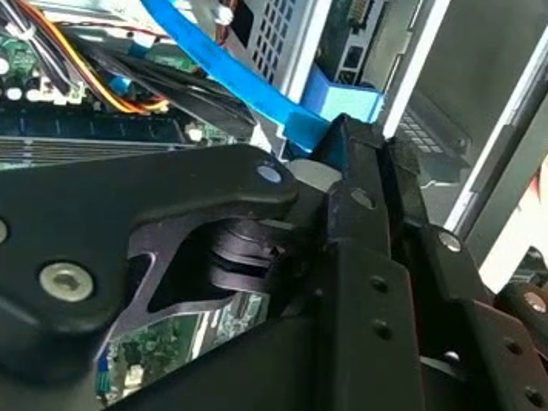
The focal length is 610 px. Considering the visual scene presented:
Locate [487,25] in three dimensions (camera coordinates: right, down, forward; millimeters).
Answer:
(92, -78, 256)

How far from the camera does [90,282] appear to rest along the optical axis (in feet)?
0.240

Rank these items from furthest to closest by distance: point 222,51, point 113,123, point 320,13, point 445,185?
point 113,123
point 445,185
point 320,13
point 222,51

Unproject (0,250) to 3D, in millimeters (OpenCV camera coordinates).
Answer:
(-31, 5, 71)

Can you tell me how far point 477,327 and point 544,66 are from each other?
15.6 centimetres

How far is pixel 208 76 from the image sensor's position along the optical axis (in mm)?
289

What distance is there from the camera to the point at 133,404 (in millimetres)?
66

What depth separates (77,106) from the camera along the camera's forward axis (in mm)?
325

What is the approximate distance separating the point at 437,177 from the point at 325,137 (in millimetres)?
114

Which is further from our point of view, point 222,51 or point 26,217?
point 222,51

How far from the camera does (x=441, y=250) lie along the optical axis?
118mm

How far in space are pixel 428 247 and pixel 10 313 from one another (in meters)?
0.078

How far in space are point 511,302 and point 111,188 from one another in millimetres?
76

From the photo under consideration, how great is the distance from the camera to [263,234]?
0.357ft

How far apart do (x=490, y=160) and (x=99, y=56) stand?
6.66 inches

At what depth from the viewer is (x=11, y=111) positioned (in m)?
0.310

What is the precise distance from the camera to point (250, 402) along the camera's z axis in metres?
0.072

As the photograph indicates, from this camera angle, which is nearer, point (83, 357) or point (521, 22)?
point (83, 357)

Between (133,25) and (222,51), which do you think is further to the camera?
(133,25)

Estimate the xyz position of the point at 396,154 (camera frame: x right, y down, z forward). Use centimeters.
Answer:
(3.0, -1.2, 14.6)

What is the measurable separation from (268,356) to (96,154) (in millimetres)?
269

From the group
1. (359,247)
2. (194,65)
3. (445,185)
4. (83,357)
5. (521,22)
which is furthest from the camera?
(194,65)

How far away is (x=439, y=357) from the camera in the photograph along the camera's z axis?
10.2 centimetres
